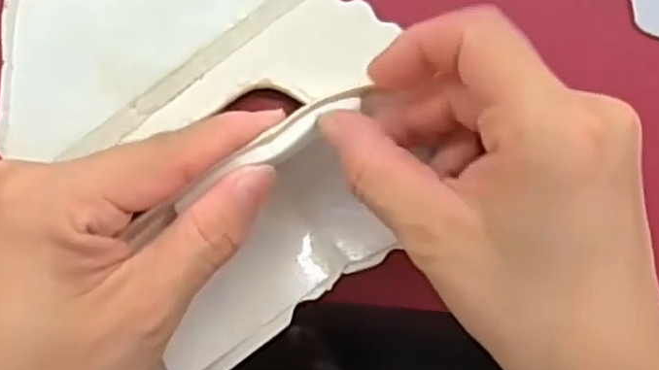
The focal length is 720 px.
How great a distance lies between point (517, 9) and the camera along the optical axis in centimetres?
29.2

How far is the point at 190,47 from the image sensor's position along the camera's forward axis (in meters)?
0.278

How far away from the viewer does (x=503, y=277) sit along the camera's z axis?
18.9 cm

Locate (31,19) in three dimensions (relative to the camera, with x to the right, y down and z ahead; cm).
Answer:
(-11.3, -6.4, 27.4)

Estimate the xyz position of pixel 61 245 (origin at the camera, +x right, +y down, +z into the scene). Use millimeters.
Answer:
(-71, 15, 197)

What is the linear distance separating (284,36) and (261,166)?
0.076 m

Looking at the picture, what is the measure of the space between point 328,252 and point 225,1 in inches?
4.21

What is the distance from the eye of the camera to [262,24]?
28.2 cm

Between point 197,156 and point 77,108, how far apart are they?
84mm

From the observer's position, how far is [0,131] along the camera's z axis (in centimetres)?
27.2

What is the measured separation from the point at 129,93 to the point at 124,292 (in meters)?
0.098

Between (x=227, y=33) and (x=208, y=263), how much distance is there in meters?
0.103

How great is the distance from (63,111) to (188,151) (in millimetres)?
85

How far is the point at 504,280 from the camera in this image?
0.619ft

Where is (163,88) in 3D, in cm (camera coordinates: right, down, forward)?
(-6.4, -3.8, 27.8)

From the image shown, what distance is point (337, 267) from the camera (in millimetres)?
251

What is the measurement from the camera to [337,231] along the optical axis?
26.0 cm

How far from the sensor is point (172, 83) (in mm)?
279
